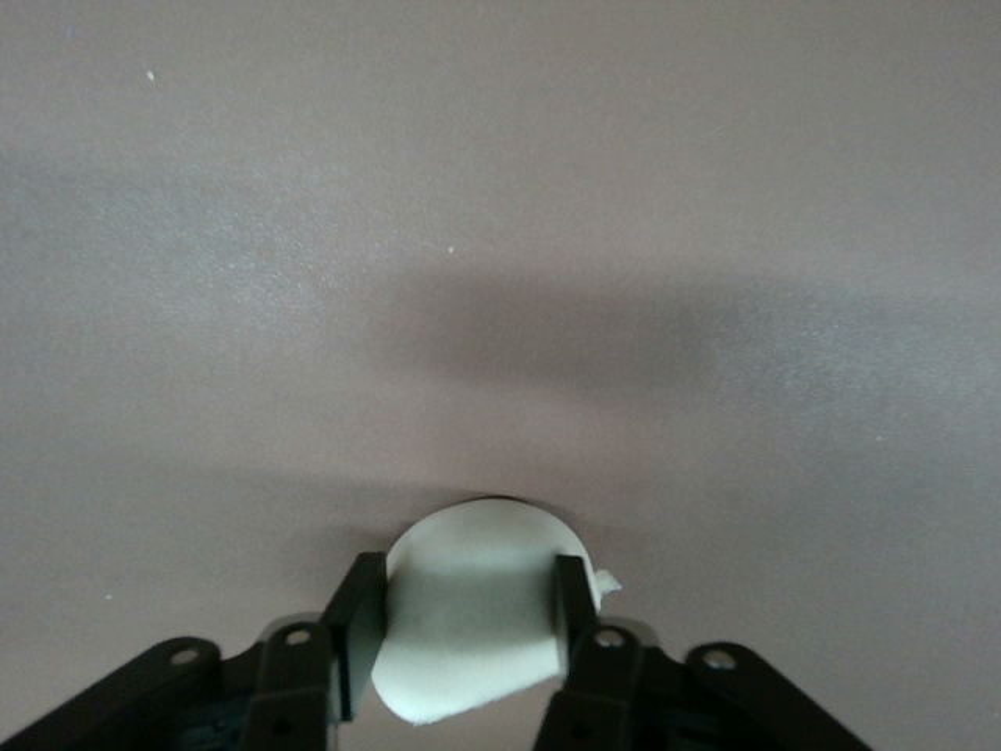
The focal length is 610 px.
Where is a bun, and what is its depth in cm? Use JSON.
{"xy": [471, 625], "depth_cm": 14.7}
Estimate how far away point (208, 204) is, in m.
0.160
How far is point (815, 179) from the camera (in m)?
0.167
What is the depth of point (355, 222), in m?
0.163
